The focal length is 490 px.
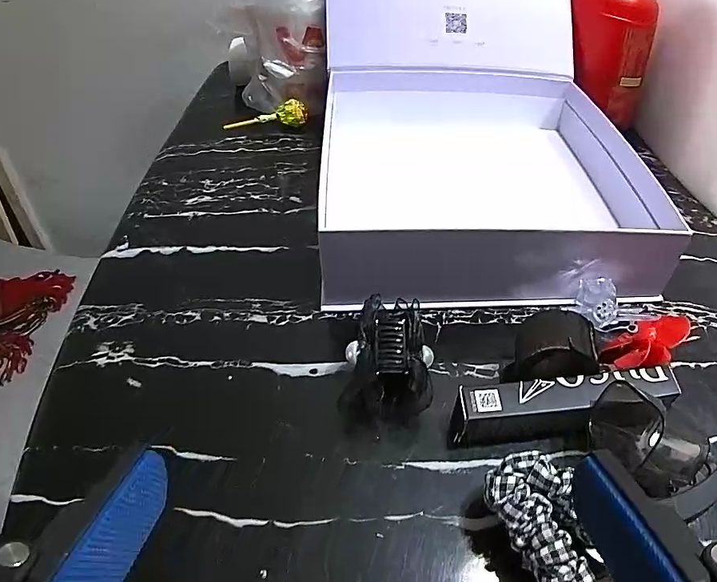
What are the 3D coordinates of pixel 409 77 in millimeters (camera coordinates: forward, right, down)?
(397, 44, -186)

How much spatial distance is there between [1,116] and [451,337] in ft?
2.69

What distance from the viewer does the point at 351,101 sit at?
0.41m

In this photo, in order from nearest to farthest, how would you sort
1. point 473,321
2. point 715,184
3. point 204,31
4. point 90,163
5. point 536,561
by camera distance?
1. point 536,561
2. point 473,321
3. point 715,184
4. point 204,31
5. point 90,163

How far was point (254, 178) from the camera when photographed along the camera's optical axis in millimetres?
383

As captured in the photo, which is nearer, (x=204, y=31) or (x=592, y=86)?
(x=592, y=86)

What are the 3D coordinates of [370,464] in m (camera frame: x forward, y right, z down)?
(0.219, 0.005, 0.081)

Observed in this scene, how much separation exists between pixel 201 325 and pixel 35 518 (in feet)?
0.49

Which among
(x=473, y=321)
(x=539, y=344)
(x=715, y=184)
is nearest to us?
(x=539, y=344)

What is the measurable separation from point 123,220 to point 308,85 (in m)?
0.21

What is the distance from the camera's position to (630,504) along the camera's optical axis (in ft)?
0.26

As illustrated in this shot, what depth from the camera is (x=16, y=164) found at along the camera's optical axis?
70.4 cm

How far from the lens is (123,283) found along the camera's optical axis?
306 mm

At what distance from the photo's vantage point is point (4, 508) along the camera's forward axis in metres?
0.46

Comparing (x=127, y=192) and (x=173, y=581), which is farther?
(x=127, y=192)

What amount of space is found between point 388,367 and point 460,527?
8.2cm

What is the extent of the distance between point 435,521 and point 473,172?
272 millimetres

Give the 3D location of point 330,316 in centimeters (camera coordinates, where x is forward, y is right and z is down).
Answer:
(28.1, -1.6, 1.5)

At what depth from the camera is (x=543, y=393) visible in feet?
0.70

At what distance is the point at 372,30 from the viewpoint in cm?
38.1

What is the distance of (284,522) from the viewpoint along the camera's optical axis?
19.9 centimetres

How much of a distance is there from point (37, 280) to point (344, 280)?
0.67 metres

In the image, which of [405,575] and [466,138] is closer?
[405,575]
